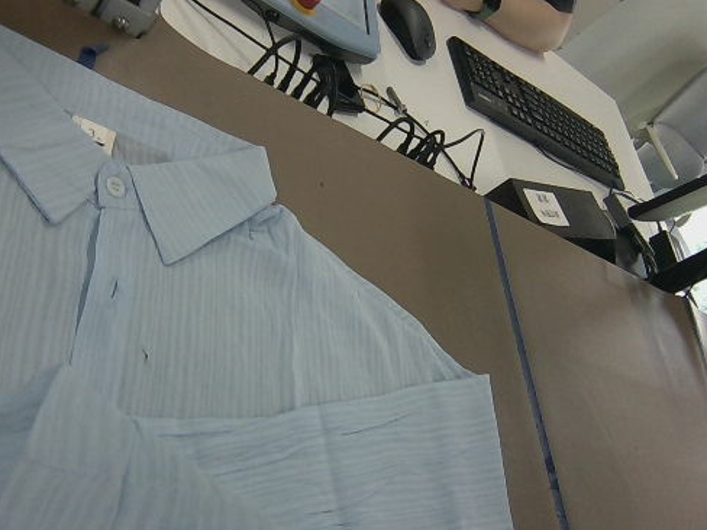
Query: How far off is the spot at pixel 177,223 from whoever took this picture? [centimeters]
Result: 39.5
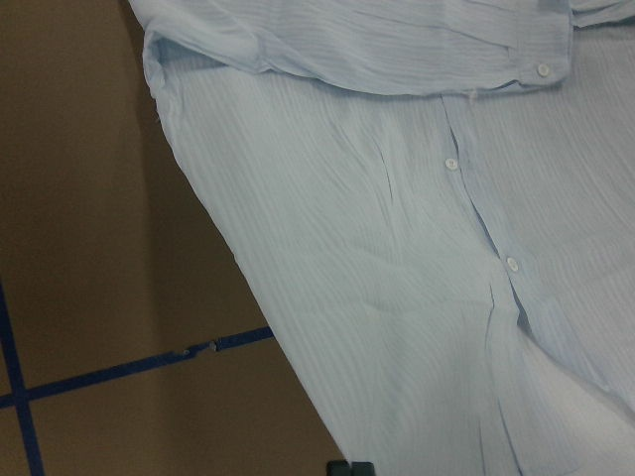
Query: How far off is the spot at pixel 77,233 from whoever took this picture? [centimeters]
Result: 37.4
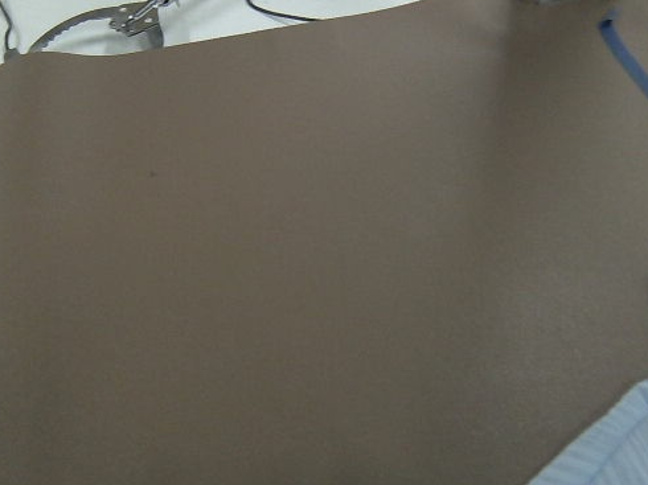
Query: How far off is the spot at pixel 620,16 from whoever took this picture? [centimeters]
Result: 38.9
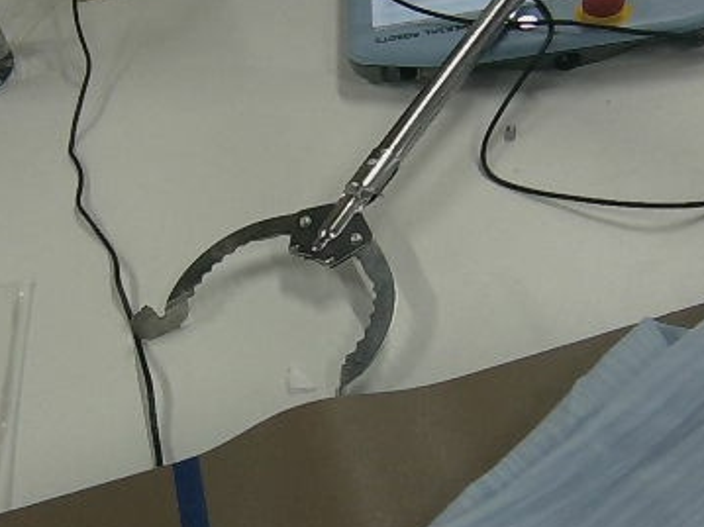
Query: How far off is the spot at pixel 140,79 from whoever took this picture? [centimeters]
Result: 72.3
